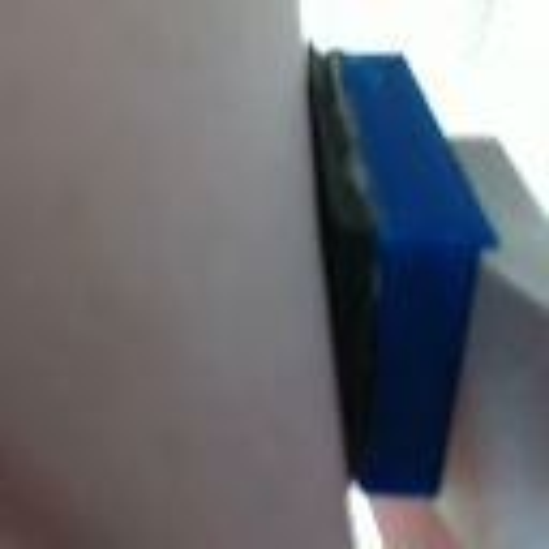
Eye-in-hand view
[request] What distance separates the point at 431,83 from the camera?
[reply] ~50.5 centimeters.
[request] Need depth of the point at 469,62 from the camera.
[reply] ~49.9 centimeters.
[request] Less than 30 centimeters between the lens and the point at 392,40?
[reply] No.
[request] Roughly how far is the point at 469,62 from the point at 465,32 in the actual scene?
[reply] ~2.1 centimeters.
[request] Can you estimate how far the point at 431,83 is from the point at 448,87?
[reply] ~1.7 centimeters.
